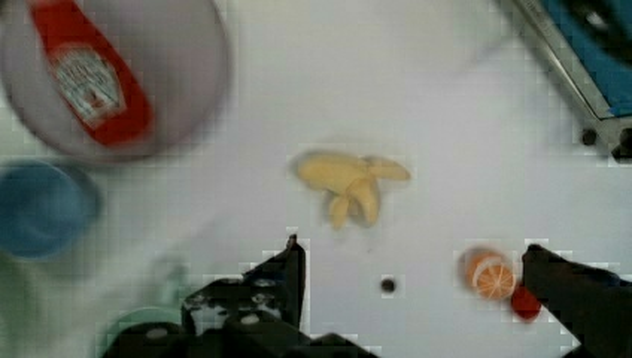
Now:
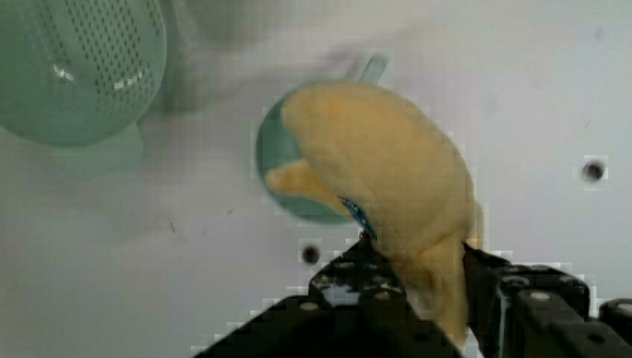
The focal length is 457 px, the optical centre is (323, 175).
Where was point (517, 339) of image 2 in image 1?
on the gripper
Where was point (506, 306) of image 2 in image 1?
on the gripper
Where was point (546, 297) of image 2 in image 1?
on the gripper
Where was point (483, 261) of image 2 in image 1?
on the gripper
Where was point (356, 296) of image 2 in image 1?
on the gripper
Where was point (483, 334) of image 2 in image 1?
on the gripper
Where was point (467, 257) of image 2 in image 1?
on the gripper
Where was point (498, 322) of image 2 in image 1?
on the gripper
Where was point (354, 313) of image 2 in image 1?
on the gripper
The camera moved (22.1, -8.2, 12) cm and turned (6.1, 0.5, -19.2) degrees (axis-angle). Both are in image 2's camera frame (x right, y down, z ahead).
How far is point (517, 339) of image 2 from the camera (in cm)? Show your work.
Same point in image 1: it moves with the camera, so can't triangulate
Depth by eye ≈ 11.7 cm
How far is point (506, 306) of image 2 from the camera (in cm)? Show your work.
Same point in image 1: it moves with the camera, so can't triangulate
Depth by eye ≈ 12.3 cm
